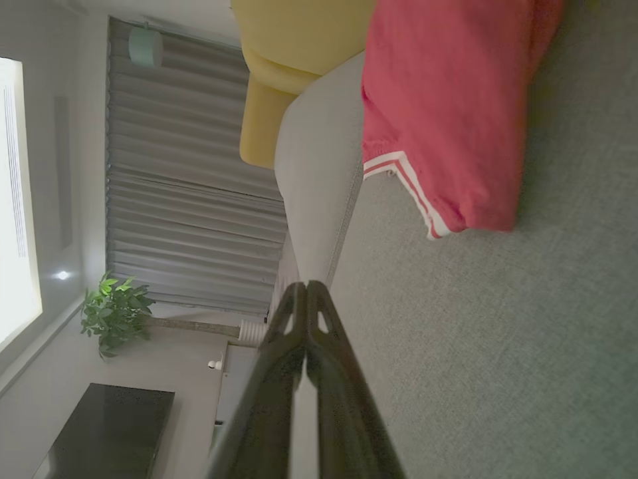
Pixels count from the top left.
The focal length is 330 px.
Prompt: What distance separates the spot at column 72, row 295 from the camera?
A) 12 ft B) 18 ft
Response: A) 12 ft

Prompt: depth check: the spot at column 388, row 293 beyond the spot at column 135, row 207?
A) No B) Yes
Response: A) No

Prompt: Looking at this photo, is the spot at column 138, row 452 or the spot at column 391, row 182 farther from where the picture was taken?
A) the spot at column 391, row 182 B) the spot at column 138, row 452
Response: B) the spot at column 138, row 452

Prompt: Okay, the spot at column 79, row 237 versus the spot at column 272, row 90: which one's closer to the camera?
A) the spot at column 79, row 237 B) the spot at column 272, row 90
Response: B) the spot at column 272, row 90

